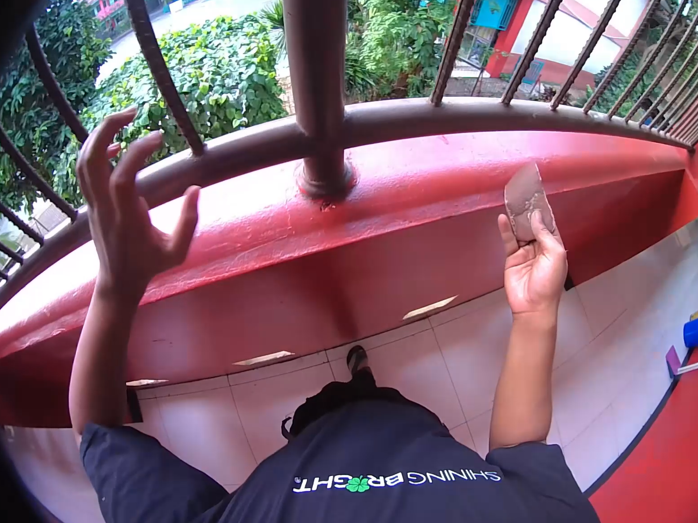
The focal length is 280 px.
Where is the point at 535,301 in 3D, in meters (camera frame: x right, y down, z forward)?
(0.200, 0.044, 0.247)

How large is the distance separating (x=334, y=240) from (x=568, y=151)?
18.02 inches

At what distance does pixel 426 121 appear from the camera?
24.8cm

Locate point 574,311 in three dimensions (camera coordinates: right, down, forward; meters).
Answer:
(1.580, 0.363, 1.453)

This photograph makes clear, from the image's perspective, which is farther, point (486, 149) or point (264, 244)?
point (486, 149)

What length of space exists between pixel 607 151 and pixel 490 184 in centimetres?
42.5

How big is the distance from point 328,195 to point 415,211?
0.322 ft

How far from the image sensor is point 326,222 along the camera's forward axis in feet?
0.963

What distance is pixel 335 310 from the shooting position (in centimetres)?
127.7

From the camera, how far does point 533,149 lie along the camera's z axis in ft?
1.156

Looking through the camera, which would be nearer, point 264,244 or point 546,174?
point 264,244

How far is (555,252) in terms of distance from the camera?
232 mm

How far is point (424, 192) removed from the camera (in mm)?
310

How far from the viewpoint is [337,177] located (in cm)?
28.7

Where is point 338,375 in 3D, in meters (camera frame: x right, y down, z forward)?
(-0.063, 0.593, 1.356)

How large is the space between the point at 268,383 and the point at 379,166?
1368 mm

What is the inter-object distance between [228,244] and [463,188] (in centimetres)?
28.5

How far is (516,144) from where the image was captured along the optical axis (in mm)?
354

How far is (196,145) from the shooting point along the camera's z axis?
208 mm

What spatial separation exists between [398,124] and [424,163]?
0.312 ft
